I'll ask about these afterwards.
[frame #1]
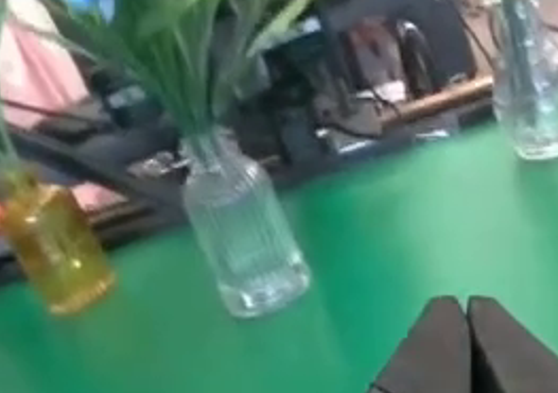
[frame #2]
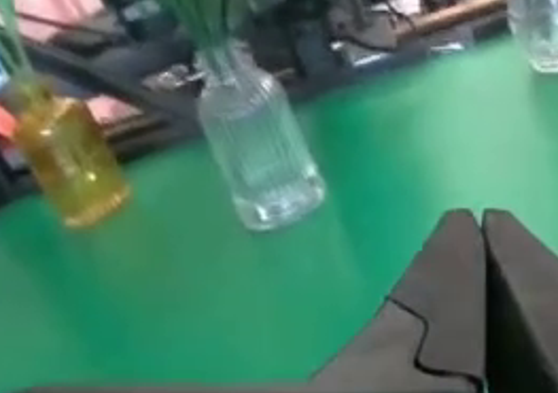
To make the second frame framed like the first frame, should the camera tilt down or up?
Up.

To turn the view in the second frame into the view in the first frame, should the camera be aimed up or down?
Up.

